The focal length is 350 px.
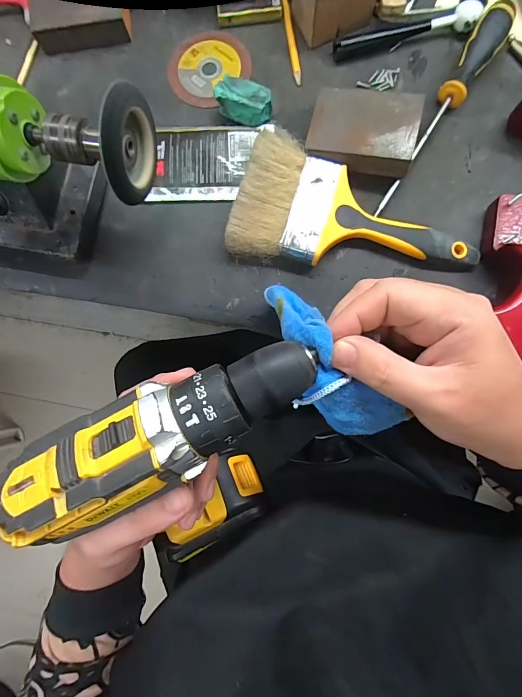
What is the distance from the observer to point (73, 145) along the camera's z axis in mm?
260

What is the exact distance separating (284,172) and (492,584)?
14.28 inches

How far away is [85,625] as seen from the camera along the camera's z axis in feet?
0.915

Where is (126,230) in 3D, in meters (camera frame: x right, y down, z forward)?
(-0.139, -0.122, 0.360)

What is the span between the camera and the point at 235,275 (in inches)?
13.69

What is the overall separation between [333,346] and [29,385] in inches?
48.05

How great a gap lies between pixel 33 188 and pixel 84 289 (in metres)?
0.096

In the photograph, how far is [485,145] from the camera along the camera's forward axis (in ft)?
1.166

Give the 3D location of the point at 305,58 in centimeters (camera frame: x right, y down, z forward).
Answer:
(4.8, -31.2, 37.6)

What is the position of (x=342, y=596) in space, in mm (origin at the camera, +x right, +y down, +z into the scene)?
(60, 184, 258)

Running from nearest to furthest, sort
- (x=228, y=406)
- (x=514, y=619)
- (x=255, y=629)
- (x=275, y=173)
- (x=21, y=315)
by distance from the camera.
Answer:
(x=228, y=406), (x=514, y=619), (x=255, y=629), (x=275, y=173), (x=21, y=315)

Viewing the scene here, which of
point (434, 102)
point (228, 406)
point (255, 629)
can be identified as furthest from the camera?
point (434, 102)

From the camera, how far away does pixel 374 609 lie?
0.249m

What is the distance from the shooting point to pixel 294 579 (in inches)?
10.50

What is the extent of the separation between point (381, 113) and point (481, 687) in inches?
16.91

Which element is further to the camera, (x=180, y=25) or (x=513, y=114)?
(x=180, y=25)

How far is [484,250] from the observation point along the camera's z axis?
32.8 cm

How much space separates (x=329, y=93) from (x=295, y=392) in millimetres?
311

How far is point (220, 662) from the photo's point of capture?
23.0cm

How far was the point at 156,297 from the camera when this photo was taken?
35.2 cm

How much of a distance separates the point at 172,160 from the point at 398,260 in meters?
0.250

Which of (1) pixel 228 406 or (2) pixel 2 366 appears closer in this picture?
(1) pixel 228 406

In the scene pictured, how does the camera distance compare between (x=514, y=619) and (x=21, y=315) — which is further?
(x=21, y=315)
